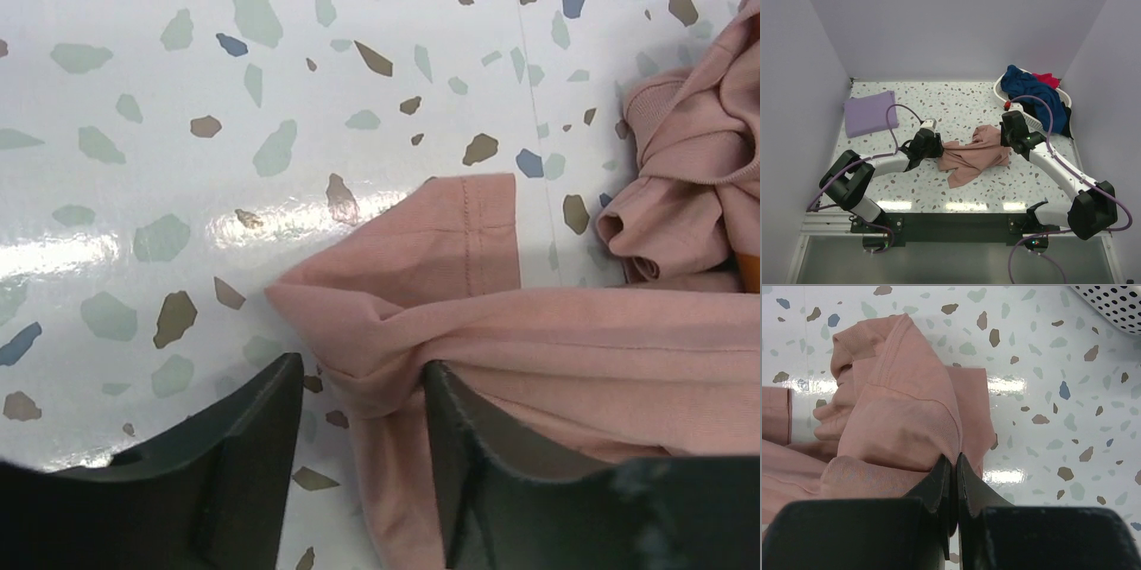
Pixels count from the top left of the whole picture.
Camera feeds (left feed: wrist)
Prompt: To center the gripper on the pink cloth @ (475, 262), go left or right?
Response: Pretty sure it's right.

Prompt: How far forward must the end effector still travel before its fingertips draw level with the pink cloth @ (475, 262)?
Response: Still 0.057 m.

